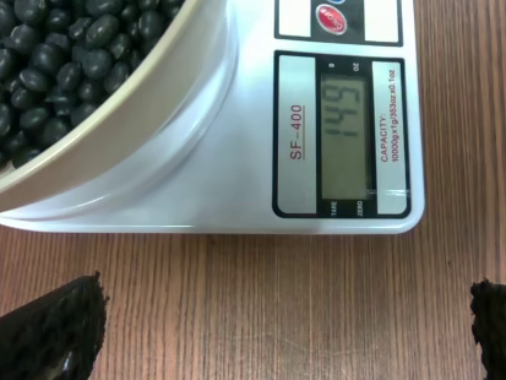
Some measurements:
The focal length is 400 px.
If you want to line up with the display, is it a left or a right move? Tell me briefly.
Going by the photo, right.
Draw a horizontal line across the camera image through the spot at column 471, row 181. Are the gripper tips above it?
No.
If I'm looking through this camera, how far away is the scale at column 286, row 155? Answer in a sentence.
The depth is 15.6 centimetres.
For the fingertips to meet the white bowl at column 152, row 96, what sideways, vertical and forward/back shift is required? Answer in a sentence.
The fingertips need to go 2.9 centimetres left, 4.8 centimetres up and 0.9 centimetres forward.
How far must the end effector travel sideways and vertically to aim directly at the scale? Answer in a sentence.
The move is 0.4 centimetres left and 0.5 centimetres up.
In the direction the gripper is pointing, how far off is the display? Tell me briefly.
Close to 8.1 centimetres.
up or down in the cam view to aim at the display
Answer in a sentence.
Camera frame says up.
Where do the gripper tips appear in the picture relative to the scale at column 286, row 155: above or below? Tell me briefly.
The gripper tips appear below the scale at column 286, row 155 in the picture.
